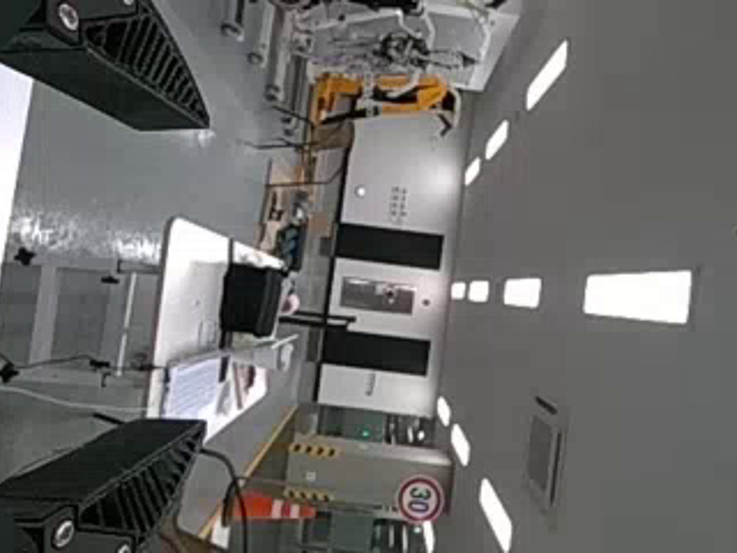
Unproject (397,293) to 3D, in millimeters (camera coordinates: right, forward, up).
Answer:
(510, 8696, -301)

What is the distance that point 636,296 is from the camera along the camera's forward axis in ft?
9.490

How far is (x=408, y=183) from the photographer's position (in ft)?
27.997

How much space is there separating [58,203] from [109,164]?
1.229 feet

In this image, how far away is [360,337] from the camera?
874.0 cm

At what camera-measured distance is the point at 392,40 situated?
152.23 inches

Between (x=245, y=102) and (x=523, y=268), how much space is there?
123.24 inches

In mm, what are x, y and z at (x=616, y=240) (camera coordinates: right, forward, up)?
(1650, 3233, 238)

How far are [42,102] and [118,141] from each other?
1.539ft

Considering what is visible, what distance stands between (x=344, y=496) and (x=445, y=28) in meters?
6.145

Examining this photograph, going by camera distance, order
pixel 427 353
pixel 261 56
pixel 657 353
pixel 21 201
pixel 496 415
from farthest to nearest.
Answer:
pixel 427 353
pixel 496 415
pixel 261 56
pixel 657 353
pixel 21 201

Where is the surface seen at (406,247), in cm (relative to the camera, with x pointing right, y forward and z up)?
(67.0, 868.4, 50.3)

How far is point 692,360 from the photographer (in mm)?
2327

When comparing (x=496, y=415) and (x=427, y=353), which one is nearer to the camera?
(x=496, y=415)

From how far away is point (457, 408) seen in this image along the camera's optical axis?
750.7 centimetres

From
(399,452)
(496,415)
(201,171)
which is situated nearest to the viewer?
(201,171)

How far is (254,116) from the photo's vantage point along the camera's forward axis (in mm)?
4038

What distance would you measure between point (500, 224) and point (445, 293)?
8.636ft

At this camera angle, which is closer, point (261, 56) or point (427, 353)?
point (261, 56)

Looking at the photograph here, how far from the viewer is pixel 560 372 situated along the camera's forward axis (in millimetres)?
3872

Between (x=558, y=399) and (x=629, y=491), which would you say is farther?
(x=558, y=399)

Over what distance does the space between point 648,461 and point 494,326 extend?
3.463 meters

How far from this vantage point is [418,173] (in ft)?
27.990
